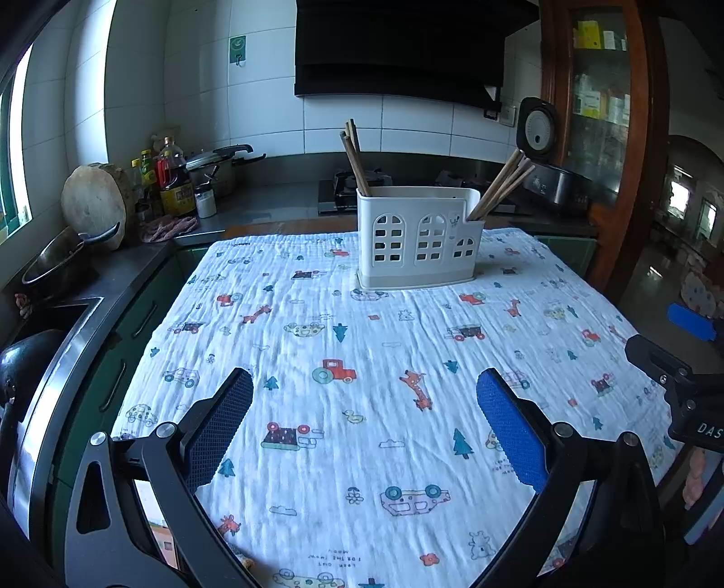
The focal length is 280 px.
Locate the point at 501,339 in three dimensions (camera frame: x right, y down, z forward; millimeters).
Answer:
(176, 60, 328)

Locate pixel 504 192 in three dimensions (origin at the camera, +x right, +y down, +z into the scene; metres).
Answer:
(0.207, -0.148, 0.359)

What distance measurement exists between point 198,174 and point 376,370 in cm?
96.3

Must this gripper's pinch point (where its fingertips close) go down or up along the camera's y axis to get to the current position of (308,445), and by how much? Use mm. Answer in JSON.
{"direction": "down", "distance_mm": 101}

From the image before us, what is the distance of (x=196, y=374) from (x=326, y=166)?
3.390ft

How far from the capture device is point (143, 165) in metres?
0.662

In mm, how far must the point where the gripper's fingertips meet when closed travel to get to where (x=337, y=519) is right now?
146

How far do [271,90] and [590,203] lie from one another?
4.725 feet

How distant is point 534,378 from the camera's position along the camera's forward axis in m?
0.271

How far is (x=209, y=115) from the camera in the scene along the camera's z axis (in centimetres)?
87.9

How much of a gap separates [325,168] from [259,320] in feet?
3.046

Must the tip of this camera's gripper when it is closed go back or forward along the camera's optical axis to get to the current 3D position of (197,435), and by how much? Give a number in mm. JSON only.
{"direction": "back", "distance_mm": 67}

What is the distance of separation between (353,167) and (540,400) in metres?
0.357

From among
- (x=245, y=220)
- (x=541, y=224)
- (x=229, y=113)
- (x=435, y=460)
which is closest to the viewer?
(x=435, y=460)

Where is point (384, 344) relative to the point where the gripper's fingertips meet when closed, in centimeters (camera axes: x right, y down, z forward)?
(2.3, 2.7, 19.5)

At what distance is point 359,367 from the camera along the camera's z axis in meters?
0.295

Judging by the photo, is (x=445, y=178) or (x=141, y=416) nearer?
(x=141, y=416)

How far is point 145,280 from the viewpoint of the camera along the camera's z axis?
0.523 m

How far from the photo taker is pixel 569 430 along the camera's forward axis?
0.061m

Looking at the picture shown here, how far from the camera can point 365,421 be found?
0.792 ft

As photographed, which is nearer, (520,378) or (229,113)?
(520,378)

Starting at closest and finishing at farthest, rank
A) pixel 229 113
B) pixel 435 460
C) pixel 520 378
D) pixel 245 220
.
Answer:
pixel 435 460, pixel 520 378, pixel 245 220, pixel 229 113

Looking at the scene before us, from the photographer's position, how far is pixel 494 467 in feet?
0.632

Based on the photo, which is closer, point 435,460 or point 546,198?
point 435,460

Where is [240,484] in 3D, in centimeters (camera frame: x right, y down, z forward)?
(-10.6, 16.3, 17.8)

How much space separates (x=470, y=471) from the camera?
0.193 meters

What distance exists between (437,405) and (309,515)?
0.522 ft
